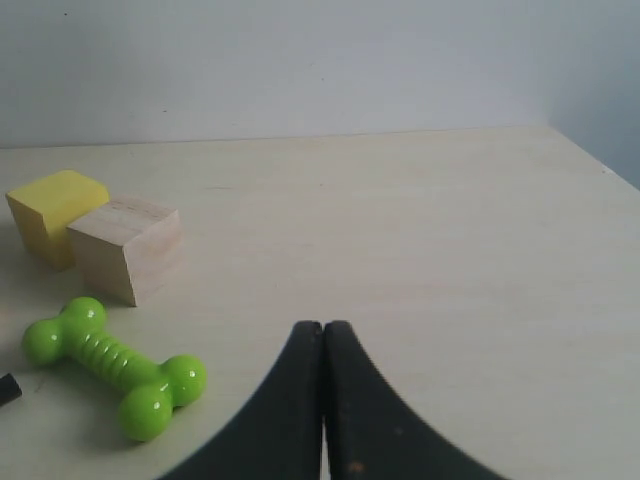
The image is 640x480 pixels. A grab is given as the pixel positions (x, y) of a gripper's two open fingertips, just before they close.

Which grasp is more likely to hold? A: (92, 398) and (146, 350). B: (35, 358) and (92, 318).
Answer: A

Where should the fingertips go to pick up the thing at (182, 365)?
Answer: [[87, 395], [144, 350]]

